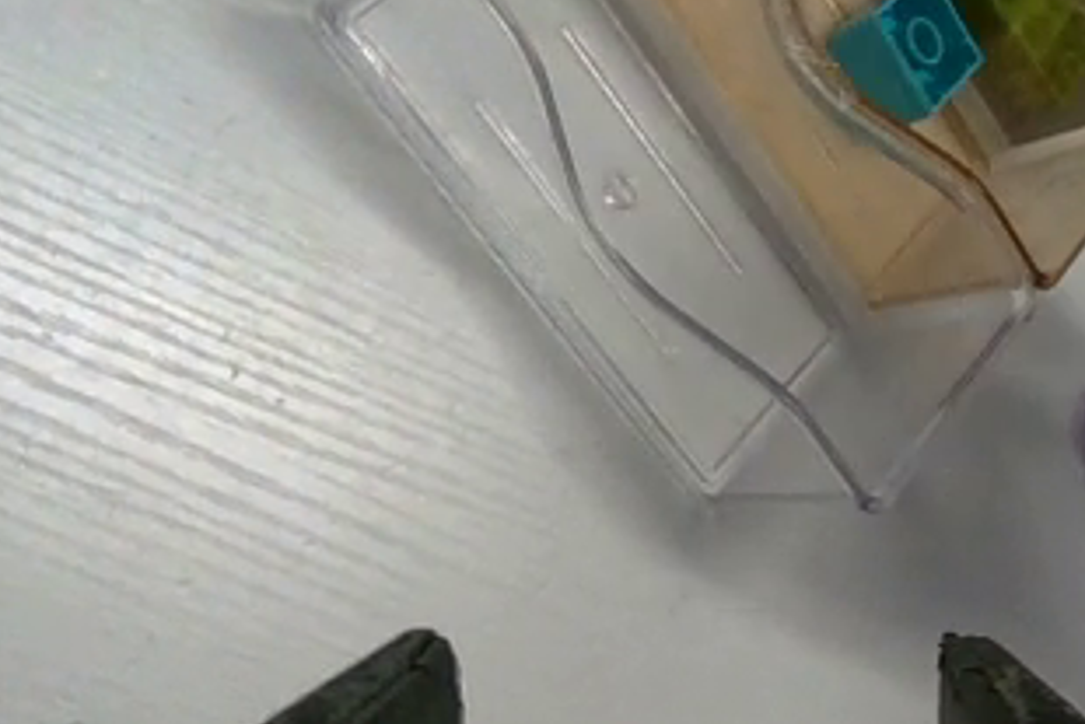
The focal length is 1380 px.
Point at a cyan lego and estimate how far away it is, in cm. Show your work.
Location: (915, 50)
Opposite edges: (879, 8), (948, 97)
Size in pixels = √((948 - 879)² + (97 - 8)²) = 113 px
Actual size ≈ 3.1 cm
Distance = focal length · actual size / size in pixels = 1380 · 3.1 / 113 = 37.9 cm
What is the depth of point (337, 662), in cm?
30.0
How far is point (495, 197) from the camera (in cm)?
32.7
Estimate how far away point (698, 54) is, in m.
0.362
